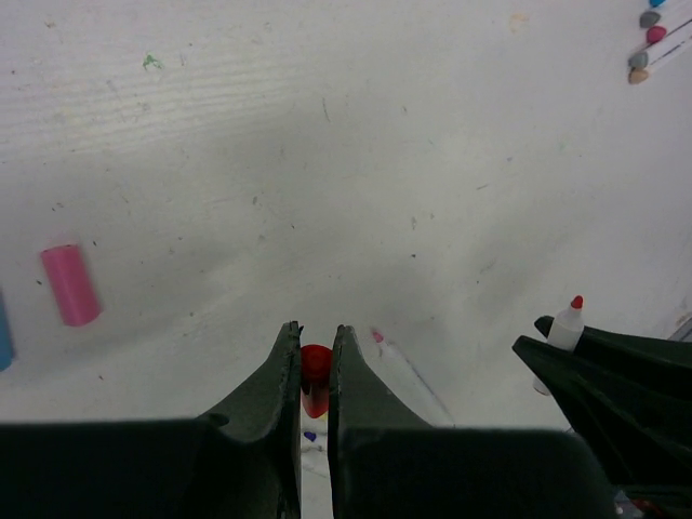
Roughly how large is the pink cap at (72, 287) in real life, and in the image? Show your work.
Real size ≈ 3.2 cm
Opposite edges: (58, 246), (85, 323)
Size in the image = √((85 − 58)² + (323 − 246)²) = 82 px
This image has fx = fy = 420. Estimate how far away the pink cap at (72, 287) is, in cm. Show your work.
Distance from the camera = focal length × real size / size in the image = 420 × 3.2 / 82 = 16.4 cm
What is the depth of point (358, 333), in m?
0.250
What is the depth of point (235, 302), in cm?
20.5
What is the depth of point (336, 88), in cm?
21.2
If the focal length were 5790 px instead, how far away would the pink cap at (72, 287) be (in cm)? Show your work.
Distance from the camera = focal length × real size / size in the image = 5790 × 3.2 / 82 = 226.0 cm
